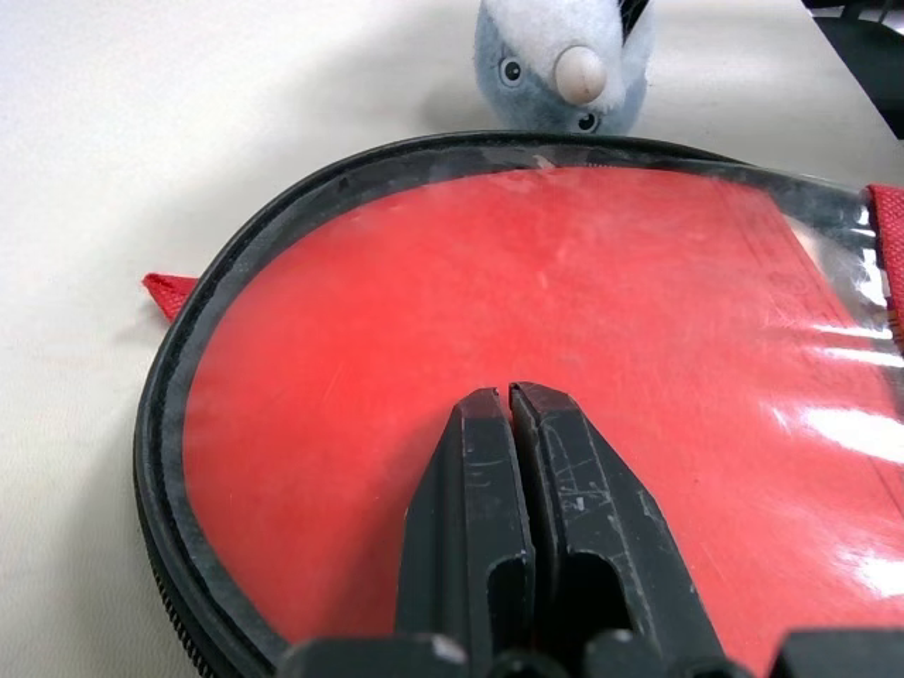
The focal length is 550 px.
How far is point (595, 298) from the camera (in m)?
0.133
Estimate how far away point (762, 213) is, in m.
0.162
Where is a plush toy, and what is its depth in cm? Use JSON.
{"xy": [560, 64], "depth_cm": 17.8}
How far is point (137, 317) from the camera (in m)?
0.154
